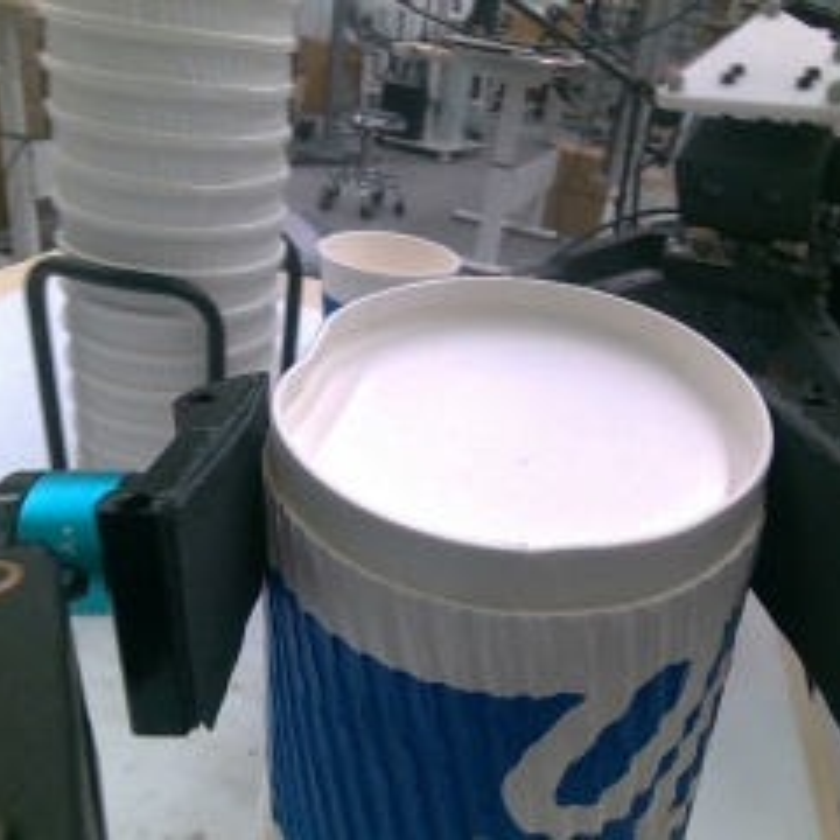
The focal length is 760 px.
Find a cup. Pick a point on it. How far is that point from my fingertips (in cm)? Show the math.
Where the fingertips would meet: at (501, 461), depth ≈ 11.2 cm
Cup: at (512, 579), depth ≈ 7.2 cm
Forward = object depth − fingertip depth = 7.2 − 11.2 = -4.0 cm
Right of the fingertips ≈ -0.3 cm
Down from the fingertips ≈ 0.9 cm
Straight-line distance = √(forward² + right² + down²) = √((-4.0)² + (-0.3)² + 0.9²) = 4.1 cm
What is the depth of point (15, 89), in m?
1.88
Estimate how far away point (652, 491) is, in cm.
8.4
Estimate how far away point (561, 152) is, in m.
3.25
